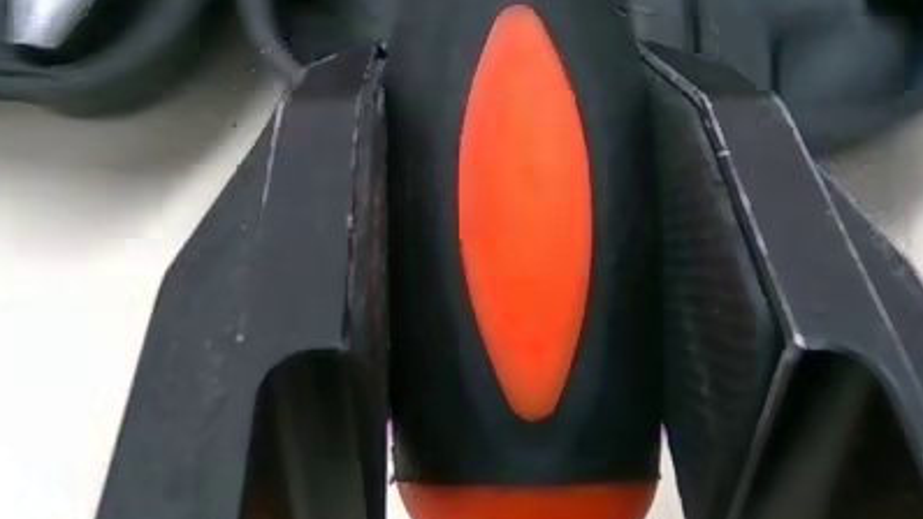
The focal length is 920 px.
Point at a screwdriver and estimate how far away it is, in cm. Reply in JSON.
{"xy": [527, 154], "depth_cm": 7.1}
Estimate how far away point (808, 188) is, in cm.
6.4
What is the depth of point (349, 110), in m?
0.07
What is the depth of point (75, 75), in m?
0.19
